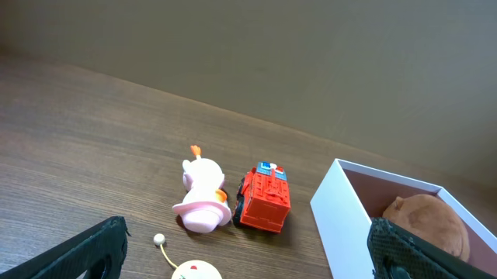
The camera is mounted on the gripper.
The separation between the fingertips and the brown plush toy at [423, 215] measures 351 millimeters.
